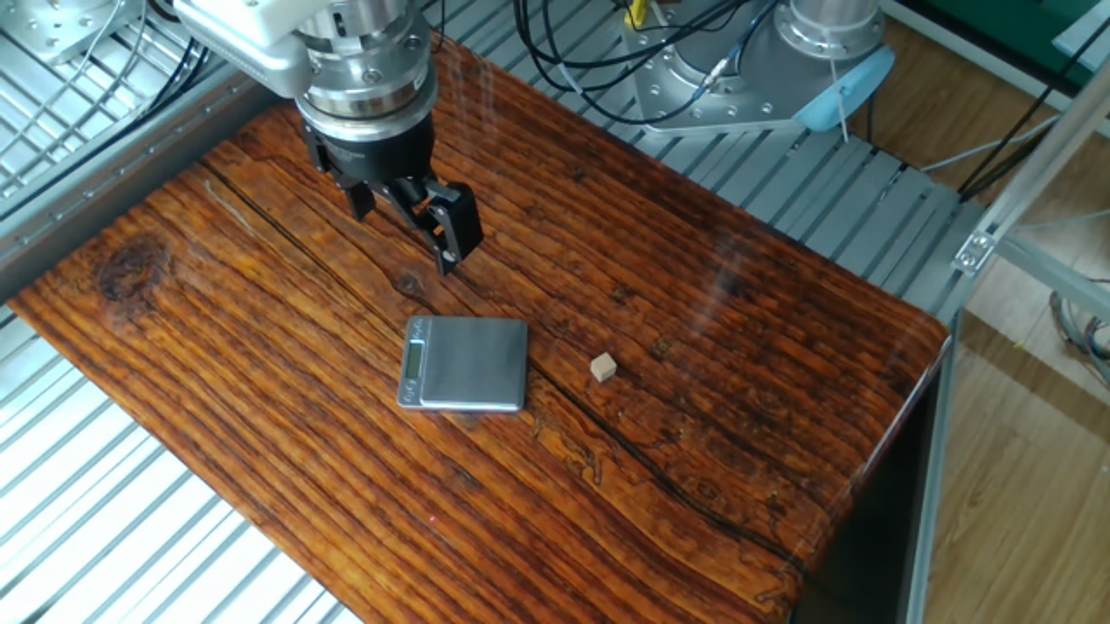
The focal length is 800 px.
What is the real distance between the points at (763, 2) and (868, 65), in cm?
13.9
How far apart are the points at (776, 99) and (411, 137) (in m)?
0.546
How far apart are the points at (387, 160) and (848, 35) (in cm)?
52.9
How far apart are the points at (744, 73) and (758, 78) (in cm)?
2.3
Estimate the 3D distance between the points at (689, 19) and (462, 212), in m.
0.536
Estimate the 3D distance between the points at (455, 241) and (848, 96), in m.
0.517
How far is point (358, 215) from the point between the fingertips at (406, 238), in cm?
4.5
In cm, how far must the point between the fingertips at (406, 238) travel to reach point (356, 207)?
4.7
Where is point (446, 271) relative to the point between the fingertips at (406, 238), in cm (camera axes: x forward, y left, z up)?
-2.3, -3.5, -2.8
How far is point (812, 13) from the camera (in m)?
0.798
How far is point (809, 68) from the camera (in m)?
0.847
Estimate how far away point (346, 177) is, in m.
0.592
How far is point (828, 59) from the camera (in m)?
0.829
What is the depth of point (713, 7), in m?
0.913
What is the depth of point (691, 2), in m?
0.935
